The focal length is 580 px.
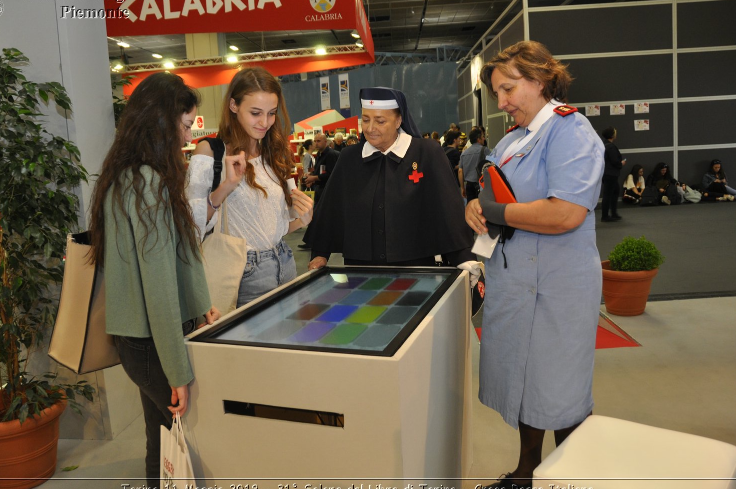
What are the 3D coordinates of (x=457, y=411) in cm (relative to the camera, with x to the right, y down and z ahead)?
(33, 61, 212)

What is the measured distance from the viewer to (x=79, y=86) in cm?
285

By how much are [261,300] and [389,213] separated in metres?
0.75

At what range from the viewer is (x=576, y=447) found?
1.58m

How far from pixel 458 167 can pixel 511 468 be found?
7.91 meters

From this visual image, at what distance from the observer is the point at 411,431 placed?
1411 mm

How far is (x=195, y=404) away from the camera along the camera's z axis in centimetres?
156

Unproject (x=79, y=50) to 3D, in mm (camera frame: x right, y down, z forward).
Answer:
(-1454, -979, 2860)

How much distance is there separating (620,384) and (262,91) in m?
2.72

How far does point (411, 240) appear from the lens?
7.84ft

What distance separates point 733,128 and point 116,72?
9.65 metres

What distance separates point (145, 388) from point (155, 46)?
19950 mm

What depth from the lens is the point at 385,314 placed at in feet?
5.52

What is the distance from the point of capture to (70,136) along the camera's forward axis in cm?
282

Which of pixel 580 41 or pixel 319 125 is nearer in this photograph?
pixel 580 41

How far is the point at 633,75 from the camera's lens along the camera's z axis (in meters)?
9.52

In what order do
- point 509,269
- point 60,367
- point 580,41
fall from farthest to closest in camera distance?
point 580,41 → point 60,367 → point 509,269

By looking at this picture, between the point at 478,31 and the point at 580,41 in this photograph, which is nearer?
the point at 580,41

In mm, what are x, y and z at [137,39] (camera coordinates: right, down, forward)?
(-7213, -6407, 17789)

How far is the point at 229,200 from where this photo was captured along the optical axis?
209 centimetres

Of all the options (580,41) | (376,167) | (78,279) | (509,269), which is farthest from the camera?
(580,41)

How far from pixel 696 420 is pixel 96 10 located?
376 centimetres

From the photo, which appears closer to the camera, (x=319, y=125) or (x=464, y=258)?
(x=464, y=258)
